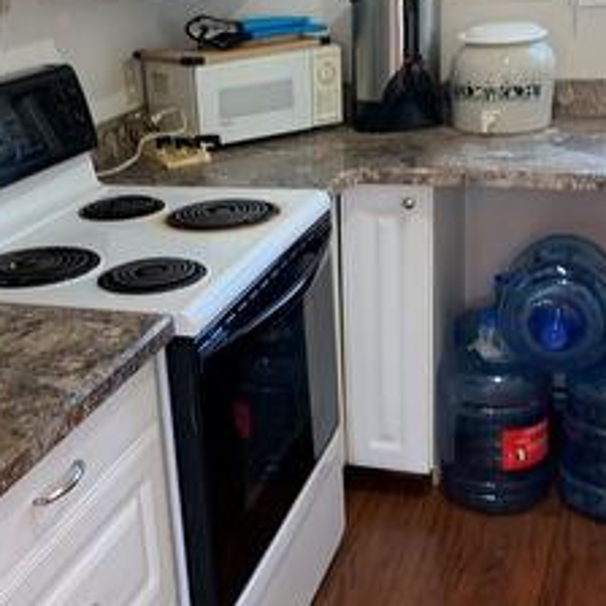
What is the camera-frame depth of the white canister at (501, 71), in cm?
244.3
